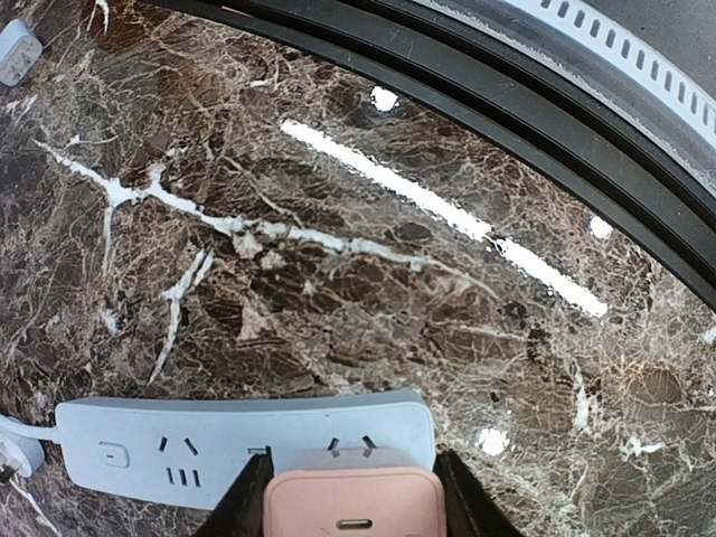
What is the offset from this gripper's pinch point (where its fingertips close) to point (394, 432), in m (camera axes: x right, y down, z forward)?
(0.014, 0.003, 0.034)

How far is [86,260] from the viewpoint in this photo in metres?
0.174

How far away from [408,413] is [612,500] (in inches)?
5.14

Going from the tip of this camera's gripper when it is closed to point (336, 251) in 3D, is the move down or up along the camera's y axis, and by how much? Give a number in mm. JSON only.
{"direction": "up", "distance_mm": 62}

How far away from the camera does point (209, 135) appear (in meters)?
0.173

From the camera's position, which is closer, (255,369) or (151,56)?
(255,369)

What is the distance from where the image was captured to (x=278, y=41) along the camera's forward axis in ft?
0.577

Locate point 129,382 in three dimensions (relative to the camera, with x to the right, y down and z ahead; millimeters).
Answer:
(-109, 56, 165)

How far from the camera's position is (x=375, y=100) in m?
0.167

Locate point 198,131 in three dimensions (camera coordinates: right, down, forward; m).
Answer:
(-0.075, -0.069, 0.174)

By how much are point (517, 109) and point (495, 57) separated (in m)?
0.032

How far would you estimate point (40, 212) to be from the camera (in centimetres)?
18.1

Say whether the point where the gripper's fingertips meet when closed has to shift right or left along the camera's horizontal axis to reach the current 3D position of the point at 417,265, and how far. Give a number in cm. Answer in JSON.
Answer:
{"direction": "right", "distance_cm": 2.6}

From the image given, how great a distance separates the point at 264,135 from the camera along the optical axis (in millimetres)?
170

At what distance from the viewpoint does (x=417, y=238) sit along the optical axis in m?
0.159

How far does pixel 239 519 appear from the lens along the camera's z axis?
0.061m

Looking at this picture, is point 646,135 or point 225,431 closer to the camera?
point 225,431

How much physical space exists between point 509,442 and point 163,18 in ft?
0.991

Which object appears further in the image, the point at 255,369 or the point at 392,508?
the point at 255,369

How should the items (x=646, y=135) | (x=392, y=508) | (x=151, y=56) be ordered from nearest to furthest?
(x=392, y=508), (x=646, y=135), (x=151, y=56)

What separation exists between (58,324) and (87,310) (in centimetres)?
2.6

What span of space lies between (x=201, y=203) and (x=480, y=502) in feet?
0.532

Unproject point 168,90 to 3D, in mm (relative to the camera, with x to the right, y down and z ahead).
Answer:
(-99, -99, 179)

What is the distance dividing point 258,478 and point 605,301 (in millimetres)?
159

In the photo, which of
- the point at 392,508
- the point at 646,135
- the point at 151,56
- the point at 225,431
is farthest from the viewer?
the point at 151,56

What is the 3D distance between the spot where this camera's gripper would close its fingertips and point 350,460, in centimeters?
0.4

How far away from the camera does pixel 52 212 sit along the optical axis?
0.589 ft
